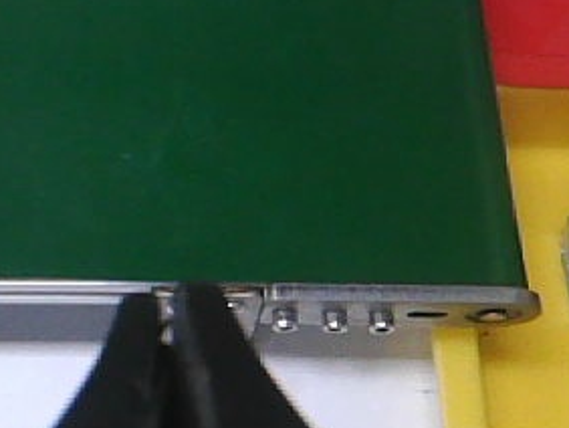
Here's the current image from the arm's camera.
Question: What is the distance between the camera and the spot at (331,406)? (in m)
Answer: ~0.356 m

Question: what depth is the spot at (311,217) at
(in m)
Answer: ~0.304 m

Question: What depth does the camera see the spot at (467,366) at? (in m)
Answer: ~0.339 m

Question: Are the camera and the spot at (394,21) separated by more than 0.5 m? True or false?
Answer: False

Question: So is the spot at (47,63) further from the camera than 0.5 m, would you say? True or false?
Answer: False

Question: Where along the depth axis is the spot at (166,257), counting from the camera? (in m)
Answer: ~0.294 m

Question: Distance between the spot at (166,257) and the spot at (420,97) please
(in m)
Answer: ~0.097 m

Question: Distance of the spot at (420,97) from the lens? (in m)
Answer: ~0.323 m

